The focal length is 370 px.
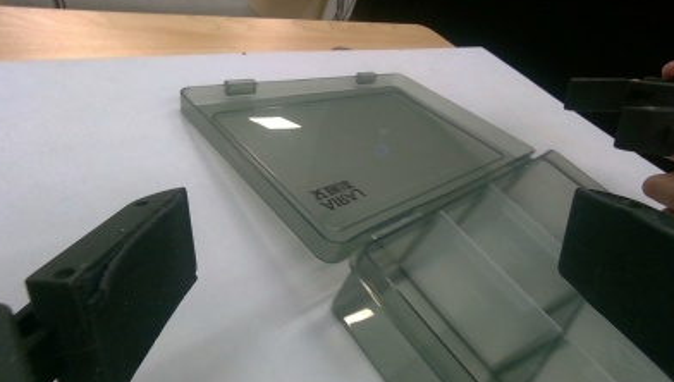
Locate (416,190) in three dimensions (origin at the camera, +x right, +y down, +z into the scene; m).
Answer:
(0.050, 0.000, 0.234)

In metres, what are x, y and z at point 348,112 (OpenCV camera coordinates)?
(0.008, -0.057, 0.272)

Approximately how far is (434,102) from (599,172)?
7.24 inches

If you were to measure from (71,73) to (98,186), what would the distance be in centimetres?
8.7

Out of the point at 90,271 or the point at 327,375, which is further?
the point at 327,375

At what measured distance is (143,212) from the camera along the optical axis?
0.246 feet

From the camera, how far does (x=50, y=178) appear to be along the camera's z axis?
154 millimetres

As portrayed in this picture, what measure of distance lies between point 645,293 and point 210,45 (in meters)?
0.33

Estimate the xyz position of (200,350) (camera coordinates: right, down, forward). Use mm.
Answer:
(-47, 55, 128)

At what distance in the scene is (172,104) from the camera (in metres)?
0.21

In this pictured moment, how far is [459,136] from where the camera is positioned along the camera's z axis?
1.008ft

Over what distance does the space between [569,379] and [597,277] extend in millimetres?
72

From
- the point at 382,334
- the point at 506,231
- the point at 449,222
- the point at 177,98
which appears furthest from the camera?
the point at 177,98

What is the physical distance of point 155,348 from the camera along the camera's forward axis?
12.3 centimetres

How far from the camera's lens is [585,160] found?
1.231 feet

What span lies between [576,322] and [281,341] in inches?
5.42

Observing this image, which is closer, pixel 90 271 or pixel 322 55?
pixel 90 271

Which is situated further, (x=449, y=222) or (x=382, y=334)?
(x=449, y=222)

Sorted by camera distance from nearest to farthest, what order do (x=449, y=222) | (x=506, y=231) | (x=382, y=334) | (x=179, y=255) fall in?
(x=179, y=255)
(x=382, y=334)
(x=449, y=222)
(x=506, y=231)

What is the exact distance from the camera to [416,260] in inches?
6.58

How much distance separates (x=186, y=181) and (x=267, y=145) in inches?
2.06

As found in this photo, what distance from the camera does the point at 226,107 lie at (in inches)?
8.86

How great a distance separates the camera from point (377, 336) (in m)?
0.14
